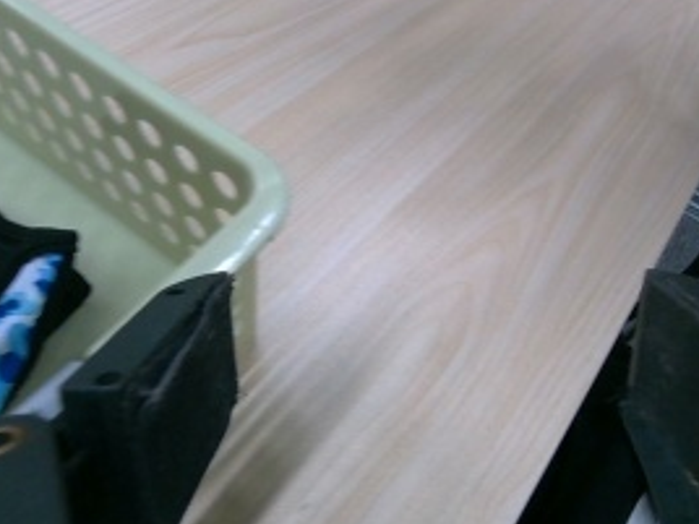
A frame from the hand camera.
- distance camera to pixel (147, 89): 16.5 centimetres
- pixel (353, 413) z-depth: 20.1 centimetres
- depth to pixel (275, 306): 22.2 centimetres
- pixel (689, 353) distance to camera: 7.7 centimetres
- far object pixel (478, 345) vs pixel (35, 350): Pixel (478, 345)
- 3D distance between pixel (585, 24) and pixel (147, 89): 32.1 centimetres
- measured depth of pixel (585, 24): 37.3 centimetres
